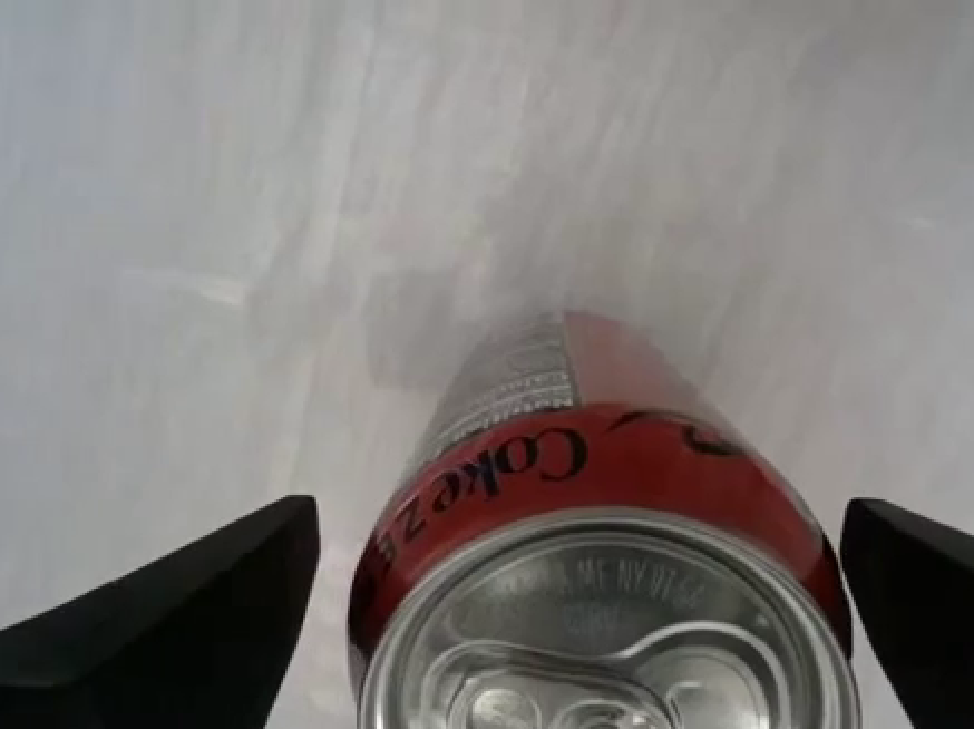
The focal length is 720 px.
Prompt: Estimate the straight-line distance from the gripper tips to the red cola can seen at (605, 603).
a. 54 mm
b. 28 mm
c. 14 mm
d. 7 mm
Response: b.

